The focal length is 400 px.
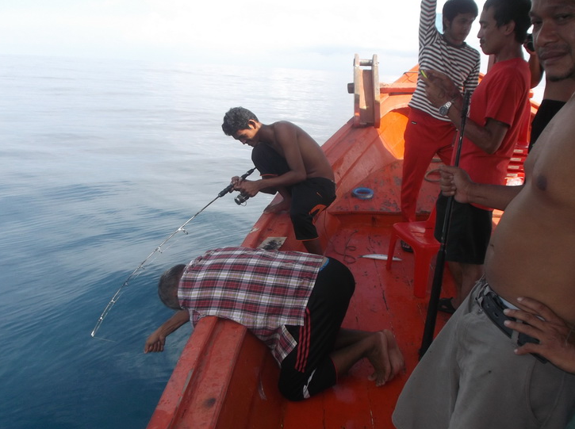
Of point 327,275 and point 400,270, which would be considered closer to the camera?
point 327,275

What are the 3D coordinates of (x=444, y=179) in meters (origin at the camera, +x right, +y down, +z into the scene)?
(0.59, -0.13, 1.52)

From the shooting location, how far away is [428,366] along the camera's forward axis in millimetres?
1255

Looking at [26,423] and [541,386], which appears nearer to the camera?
[541,386]

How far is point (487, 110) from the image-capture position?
5.97ft

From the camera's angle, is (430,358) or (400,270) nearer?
(430,358)

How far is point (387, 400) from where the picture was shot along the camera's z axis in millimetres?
1873

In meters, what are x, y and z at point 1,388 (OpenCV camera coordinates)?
(-2.42, 1.47, 3.42)

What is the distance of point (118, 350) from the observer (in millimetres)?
3766

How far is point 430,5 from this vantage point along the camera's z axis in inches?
109

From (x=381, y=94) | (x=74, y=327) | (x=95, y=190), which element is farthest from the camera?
(x=95, y=190)

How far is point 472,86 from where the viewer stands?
3014mm

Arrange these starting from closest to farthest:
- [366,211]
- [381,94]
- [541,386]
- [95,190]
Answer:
[541,386]
[366,211]
[381,94]
[95,190]

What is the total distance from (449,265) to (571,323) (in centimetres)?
184

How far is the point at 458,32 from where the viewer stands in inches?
110

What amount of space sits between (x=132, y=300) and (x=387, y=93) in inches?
176

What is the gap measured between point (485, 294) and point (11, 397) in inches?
147

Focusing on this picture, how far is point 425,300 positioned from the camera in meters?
2.60

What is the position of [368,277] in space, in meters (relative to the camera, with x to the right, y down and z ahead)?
(0.57, 0.44, 2.86)

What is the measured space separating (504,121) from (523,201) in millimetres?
953

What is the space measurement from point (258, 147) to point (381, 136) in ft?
7.71

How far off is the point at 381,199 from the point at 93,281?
3.77 metres

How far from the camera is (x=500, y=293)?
1.04 meters
